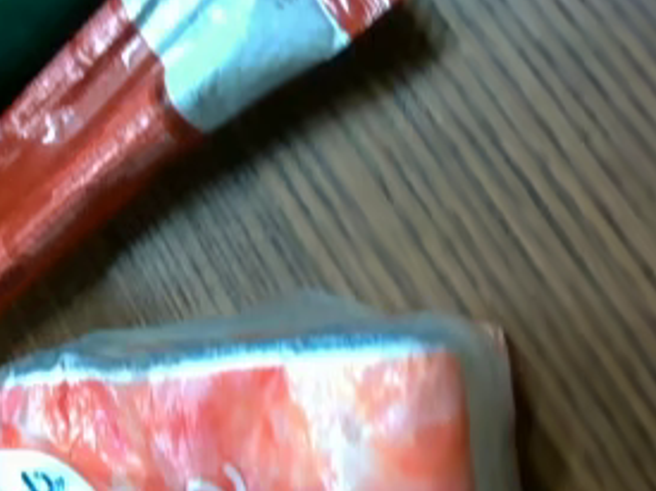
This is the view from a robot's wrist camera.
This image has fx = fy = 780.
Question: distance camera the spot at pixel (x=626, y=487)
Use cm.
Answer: It's 9.9 centimeters away.

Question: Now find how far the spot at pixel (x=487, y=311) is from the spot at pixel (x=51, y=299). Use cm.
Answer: Best guess: 7.8 centimeters.

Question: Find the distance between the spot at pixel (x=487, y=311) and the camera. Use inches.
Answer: Roughly 4.2 inches from the viewpoint.

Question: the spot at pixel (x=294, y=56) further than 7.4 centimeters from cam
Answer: yes

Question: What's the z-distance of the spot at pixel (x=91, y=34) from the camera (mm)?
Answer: It's 116 millimeters away.

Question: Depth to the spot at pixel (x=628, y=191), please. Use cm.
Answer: Close to 9.9 centimeters.

